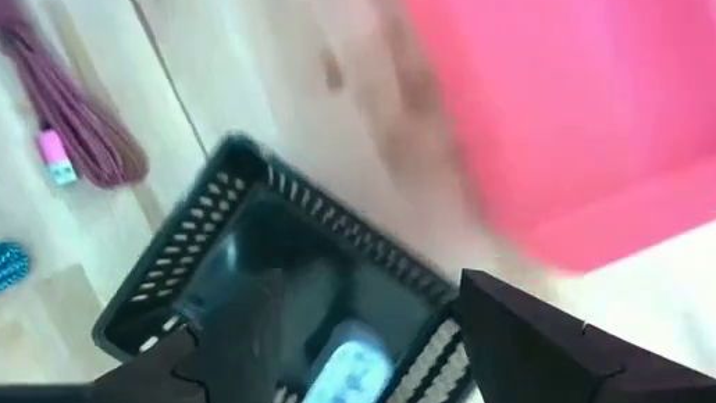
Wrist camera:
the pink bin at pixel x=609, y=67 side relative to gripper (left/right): right
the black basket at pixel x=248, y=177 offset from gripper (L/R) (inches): 2 to the left
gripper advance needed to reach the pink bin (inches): 7
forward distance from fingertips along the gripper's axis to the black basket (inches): 5
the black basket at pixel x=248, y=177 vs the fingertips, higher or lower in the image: higher
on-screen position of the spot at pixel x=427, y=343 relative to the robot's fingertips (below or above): below
